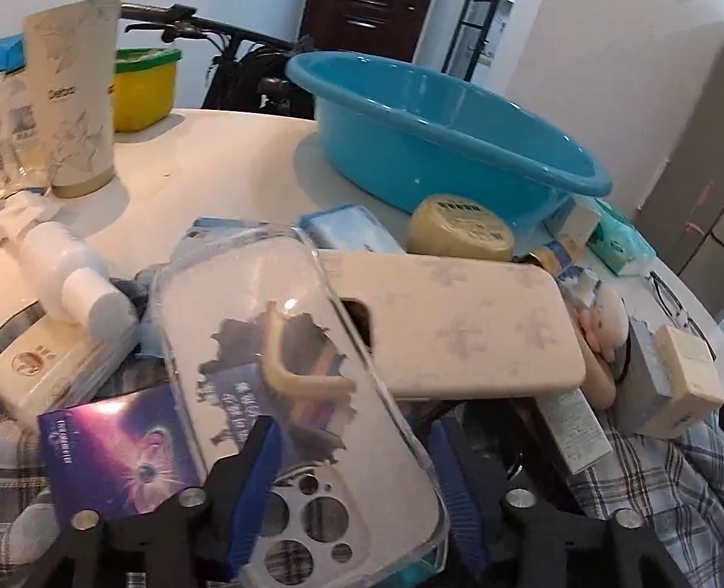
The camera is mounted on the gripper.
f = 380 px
<question>camera distance: point 526,58 less than point 676,342? Return a boolean.</question>
<answer>False</answer>
<question>Locate the tall tube with one point.</question>
<answer>73,95</answer>
<question>Point to the plaid shirt, then give the depth in centimeters.</question>
<answer>660,484, 16.7 cm</answer>
<question>Find a blue basin and give the pixel.</question>
<answer>456,138</answer>
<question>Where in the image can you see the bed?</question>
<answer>I don't see a bed.</answer>
<question>Give the pixel coordinates of the beige phone case.</question>
<answer>456,330</answer>
